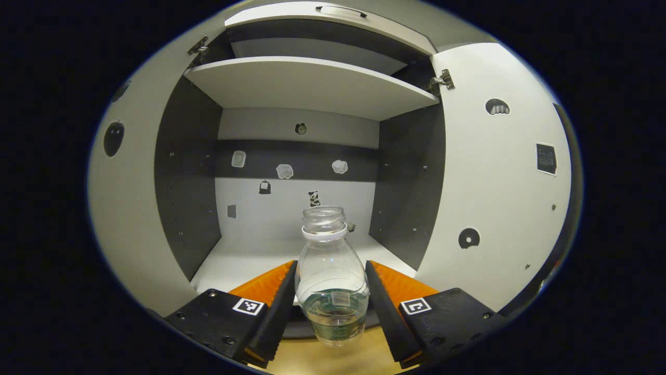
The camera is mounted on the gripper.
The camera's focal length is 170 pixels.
Q1. farther from camera: the point at (x=216, y=229) or the point at (x=432, y=192)?
A1. the point at (x=216, y=229)

Q2. What's the camera depth reading for the open cabinet at (x=307, y=88)?
A2. roughly 28.7 cm

Q3. What's the z-distance of the point at (x=428, y=137) from the camera?
A3. roughly 30.1 cm

Q4. What's the distance from my viewpoint to the point at (x=320, y=72)?
A4. roughly 21.7 cm

Q5. Distance from camera to the point at (x=394, y=278): does it exceed 30 cm? Write 1 for yes and 0 for no.
A5. 0

Q6. Estimate depth: the point at (x=301, y=104).
A6. roughly 38.9 cm

Q7. Measure the open cabinet at (x=307, y=88) to the point at (x=374, y=225), straight line.
A7. roughly 46.5 cm

